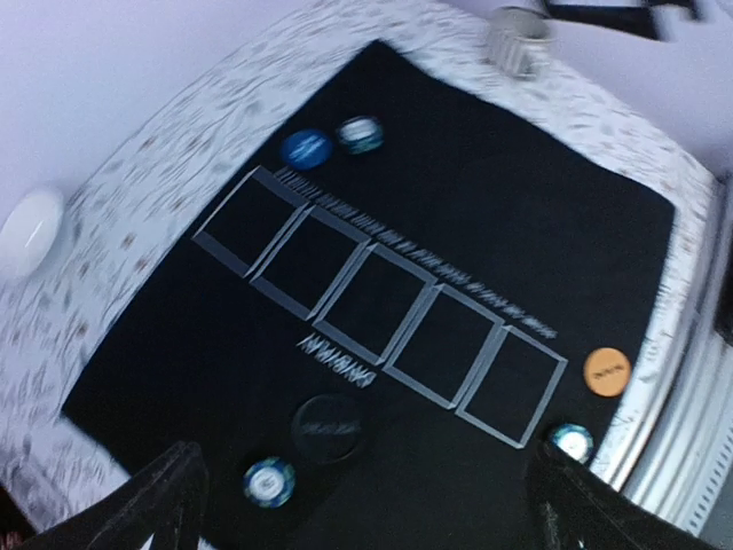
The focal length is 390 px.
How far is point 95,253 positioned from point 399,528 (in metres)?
0.450

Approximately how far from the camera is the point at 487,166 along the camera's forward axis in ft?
1.385

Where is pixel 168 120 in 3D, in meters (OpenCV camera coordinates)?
(-0.271, -0.207, 0.472)

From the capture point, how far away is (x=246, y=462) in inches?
12.43

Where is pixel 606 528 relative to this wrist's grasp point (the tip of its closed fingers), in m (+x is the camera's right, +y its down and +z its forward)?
(0.046, -0.003, -0.041)

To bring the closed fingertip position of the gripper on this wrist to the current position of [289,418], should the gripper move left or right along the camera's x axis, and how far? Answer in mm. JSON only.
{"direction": "left", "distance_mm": 67}

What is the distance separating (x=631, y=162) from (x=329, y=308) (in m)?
0.439

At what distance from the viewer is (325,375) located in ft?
1.130

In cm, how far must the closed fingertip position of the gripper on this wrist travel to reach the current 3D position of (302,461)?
25.5

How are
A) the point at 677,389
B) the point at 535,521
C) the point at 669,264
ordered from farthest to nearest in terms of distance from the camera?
the point at 669,264 > the point at 677,389 > the point at 535,521

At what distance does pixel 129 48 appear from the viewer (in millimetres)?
382

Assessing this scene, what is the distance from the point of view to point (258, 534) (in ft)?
0.951

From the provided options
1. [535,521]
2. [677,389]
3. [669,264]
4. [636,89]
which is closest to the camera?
[535,521]

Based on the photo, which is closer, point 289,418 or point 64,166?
point 289,418

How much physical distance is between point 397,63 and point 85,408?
0.575m

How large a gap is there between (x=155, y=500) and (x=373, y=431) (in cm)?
27.9

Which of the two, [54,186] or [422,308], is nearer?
[422,308]

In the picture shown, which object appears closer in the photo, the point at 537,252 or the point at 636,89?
the point at 537,252

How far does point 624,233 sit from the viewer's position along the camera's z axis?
0.386 metres

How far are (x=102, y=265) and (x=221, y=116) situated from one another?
9.62 inches

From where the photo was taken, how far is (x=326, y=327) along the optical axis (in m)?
0.361

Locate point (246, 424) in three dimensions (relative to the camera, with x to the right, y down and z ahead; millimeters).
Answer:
(-107, 142, 329)

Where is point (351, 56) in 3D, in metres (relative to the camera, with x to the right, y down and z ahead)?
(-0.017, -0.303, 0.499)

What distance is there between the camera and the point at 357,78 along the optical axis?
47.6 centimetres

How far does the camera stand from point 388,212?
403 mm

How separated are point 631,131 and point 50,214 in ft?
2.677

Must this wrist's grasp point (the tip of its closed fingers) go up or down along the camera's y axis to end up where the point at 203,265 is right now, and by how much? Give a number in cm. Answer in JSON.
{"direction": "up", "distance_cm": 5.7}
